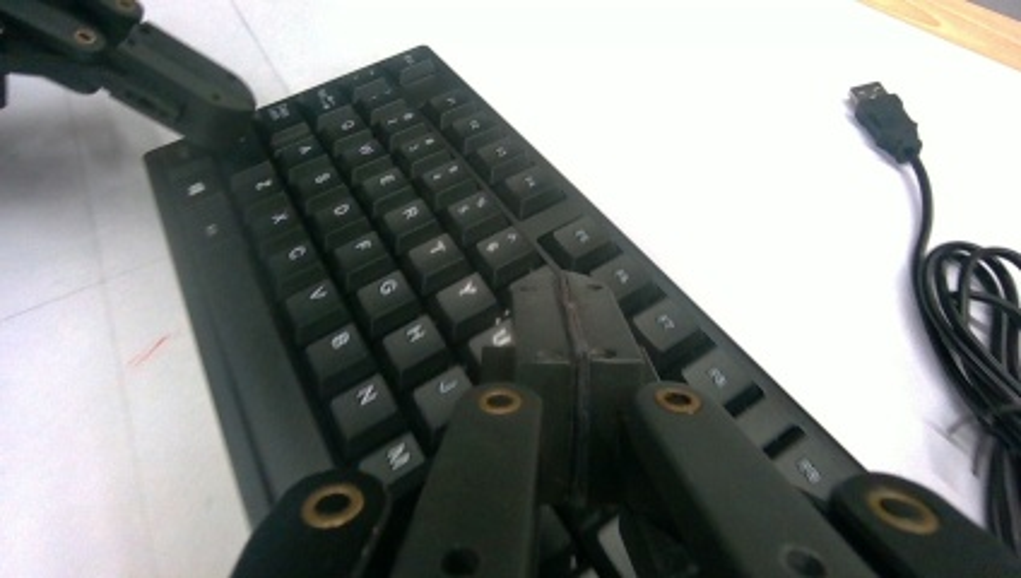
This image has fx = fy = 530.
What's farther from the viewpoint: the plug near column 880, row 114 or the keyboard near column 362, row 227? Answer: The plug, I'd say.
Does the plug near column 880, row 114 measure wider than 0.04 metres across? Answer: no
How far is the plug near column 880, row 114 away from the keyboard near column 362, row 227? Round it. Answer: Looks like 0.21 metres.
